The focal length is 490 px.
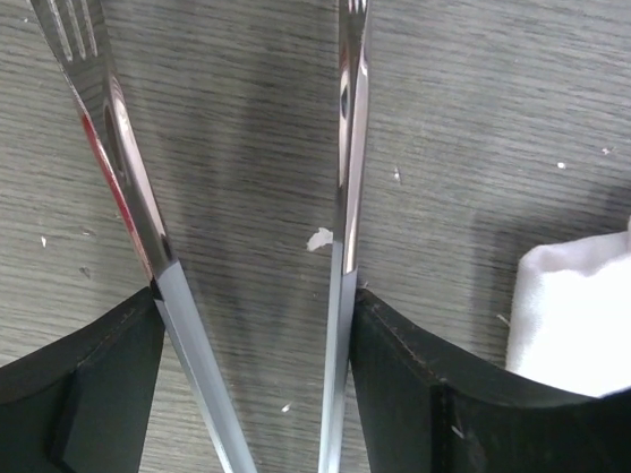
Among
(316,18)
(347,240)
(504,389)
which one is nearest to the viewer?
(504,389)

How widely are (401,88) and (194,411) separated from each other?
0.122 meters

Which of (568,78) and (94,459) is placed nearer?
(94,459)

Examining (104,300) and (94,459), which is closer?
(94,459)

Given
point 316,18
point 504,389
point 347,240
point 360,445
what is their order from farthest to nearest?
point 360,445 → point 347,240 → point 316,18 → point 504,389

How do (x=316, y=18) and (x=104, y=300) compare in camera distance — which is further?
(x=104, y=300)

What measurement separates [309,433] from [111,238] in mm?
95

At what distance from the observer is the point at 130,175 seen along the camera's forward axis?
13.2cm

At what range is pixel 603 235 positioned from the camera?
0.139 meters

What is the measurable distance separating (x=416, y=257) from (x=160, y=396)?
0.096 metres

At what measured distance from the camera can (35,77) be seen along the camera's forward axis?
12.1 cm

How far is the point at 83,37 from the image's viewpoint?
0.388 ft

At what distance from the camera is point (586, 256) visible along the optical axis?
0.130 m

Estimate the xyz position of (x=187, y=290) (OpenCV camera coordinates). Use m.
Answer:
(-0.039, 0.016, 0.146)

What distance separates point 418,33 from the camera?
0.126 metres

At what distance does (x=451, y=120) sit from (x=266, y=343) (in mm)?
85

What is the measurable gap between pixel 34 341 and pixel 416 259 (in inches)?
4.86

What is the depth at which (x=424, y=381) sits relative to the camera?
0.083 meters

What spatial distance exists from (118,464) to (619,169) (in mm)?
148

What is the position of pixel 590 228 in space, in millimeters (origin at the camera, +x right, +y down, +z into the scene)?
(78, -2, 149)

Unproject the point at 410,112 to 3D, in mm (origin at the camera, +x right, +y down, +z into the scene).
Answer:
(25, -33, 133)

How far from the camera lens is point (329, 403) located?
0.162 meters

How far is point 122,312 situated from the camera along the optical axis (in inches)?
4.56
